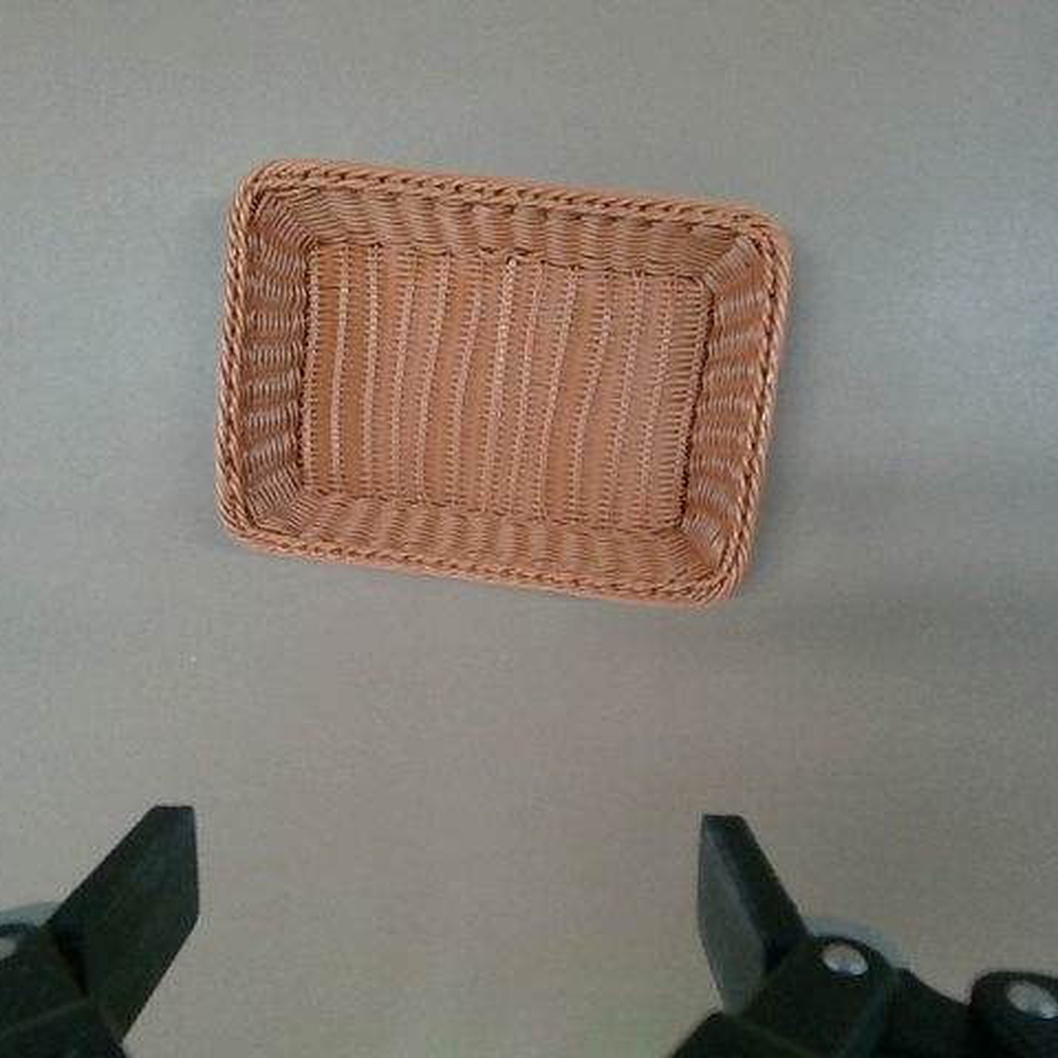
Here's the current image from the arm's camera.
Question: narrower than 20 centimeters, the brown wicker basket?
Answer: no

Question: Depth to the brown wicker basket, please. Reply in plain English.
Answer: That's 58.8 centimeters.

